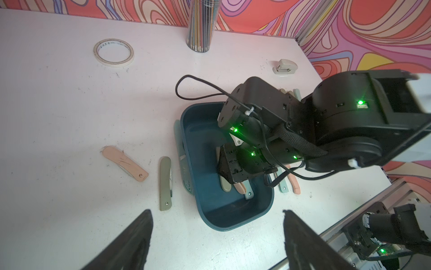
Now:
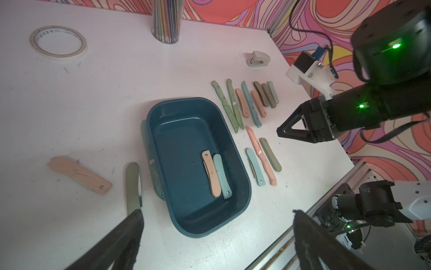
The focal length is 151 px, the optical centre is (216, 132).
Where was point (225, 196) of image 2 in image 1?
[247, 197]
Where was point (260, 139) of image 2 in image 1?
hidden
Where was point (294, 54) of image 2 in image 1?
[324, 62]
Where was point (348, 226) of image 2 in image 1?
[382, 250]
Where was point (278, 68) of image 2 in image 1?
[305, 77]
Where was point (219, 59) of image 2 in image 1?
[246, 67]
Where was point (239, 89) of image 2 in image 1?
hidden
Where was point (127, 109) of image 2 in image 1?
[163, 110]
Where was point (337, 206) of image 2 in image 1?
[368, 225]
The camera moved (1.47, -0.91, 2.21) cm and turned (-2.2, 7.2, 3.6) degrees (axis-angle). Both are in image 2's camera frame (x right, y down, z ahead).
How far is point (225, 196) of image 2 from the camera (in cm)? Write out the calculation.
Match in image 1: (247, 197)
Lens distortion: small, but non-square pixels can throw off triangulation
Depth ≈ 32.6 cm
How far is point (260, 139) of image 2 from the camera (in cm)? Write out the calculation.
Match in image 1: hidden, so can't triangulate
Depth ≈ 44.2 cm
